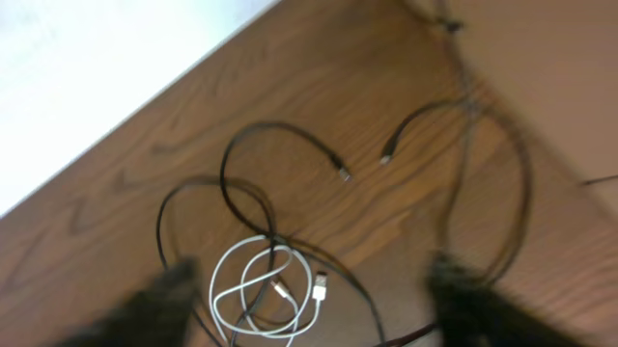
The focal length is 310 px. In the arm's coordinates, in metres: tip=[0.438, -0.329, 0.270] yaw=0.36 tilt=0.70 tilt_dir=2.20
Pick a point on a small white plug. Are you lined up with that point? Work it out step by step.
Small white plug: at (319, 294)
Spot straight below the gripper: (360, 260)
Error right in the image ≈ -0.047 m
Error up in the image ≈ -0.037 m
Image right, in the arm's axes = (cos(yaw), sin(yaw)) = (cos(0.36), sin(0.36)) = (0.936, 0.352)
Image up, in the arm's axes = (-sin(yaw), cos(yaw)) = (-0.352, 0.936)
Move = error right × image right + error up × image up = -0.047 × (0.936, 0.352) + (-0.037) × (-0.352, 0.936) = (-0.031, -0.051) m
New position = tip + move = (0.438, -0.329) + (-0.031, -0.051) = (0.407, -0.380) m
Length of the move = √((-0.031)² + (-0.051)²) = 0.060 m
Lined up (within 0.02 m)? 0.060 ≥ 0.02, so no
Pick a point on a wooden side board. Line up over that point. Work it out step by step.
Wooden side board: at (335, 64)
Spot straight below the gripper: (360, 260)
Error right in the image ≈ -0.021 m
Error up in the image ≈ 0.245 m
Image right, in the arm's axes = (cos(yaw), sin(yaw)) = (cos(0.36), sin(0.36)) = (0.936, 0.352)
Image up, in the arm's axes = (-sin(yaw), cos(yaw)) = (-0.352, 0.936)
Move = error right × image right + error up × image up = -0.021 × (0.936, 0.352) + 0.245 × (-0.352, 0.936) = (-0.106, 0.222) m
New position = tip + move = (0.438, -0.329) + (-0.106, 0.222) = (0.332, -0.107) m
Length of the move = √((-0.106)² + 0.222²) = 0.246 m
Lined up before the move (within 0.02 m)? 0.246 ≥ 0.02, so no
